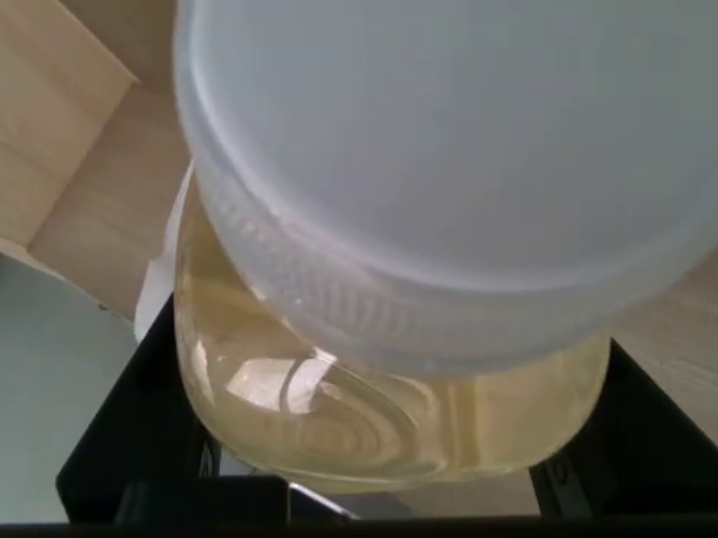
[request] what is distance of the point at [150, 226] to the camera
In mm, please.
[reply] around 622 mm
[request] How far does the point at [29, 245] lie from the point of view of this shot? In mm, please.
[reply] around 684 mm
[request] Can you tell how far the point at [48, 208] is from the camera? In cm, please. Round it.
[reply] around 71 cm
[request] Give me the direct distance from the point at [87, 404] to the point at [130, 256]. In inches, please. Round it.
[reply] around 41 in
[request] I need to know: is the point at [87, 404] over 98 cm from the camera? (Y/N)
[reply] Y
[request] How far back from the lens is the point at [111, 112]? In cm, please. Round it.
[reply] around 74 cm
